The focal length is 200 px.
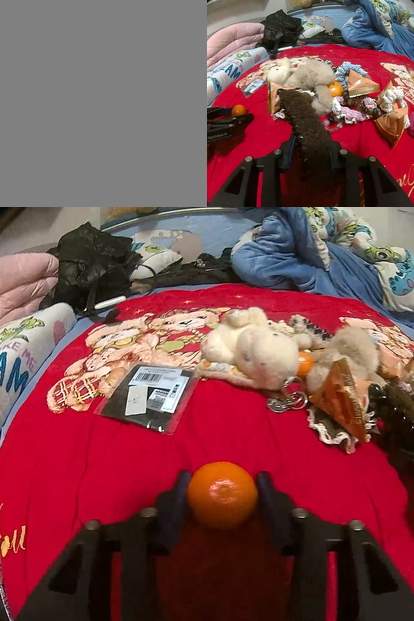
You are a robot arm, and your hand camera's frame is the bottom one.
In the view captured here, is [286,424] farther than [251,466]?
Yes

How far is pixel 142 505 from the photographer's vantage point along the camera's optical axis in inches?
4.03

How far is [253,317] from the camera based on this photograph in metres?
0.168

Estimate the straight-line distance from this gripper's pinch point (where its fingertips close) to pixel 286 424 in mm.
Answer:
61

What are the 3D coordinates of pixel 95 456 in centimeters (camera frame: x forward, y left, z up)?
(12.7, 8.4, -3.1)

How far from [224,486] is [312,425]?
0.088m

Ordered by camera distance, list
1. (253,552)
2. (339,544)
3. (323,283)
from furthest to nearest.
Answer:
(323,283) > (253,552) > (339,544)

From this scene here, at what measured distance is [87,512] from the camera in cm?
9.7

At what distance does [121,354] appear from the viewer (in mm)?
236

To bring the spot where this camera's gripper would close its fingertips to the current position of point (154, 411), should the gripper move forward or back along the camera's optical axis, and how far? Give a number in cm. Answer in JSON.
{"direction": "forward", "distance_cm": 2.1}

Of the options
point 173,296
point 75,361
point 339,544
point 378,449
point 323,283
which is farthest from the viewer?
point 323,283

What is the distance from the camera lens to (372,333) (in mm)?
308

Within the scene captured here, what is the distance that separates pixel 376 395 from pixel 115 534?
0.615 feet

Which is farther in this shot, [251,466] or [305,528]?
[251,466]

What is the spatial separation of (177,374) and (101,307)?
634 mm

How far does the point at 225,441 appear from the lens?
132 mm

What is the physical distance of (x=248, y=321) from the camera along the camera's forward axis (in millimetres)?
168

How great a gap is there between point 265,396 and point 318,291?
703mm

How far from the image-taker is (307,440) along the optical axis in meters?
0.128

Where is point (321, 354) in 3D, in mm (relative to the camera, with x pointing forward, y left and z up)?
(144, -100, 54)

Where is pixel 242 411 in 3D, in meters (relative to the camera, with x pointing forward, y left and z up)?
(0.151, -0.027, 0.002)

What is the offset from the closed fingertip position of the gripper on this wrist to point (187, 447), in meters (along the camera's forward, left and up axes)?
(0.002, 0.024, 0.019)

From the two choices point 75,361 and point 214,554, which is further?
point 75,361

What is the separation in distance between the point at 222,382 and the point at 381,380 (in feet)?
0.534

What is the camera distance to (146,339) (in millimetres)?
266

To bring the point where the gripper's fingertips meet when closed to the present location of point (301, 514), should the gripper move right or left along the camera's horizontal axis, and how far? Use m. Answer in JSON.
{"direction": "right", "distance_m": 0.030}

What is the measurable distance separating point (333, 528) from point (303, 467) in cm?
5.7
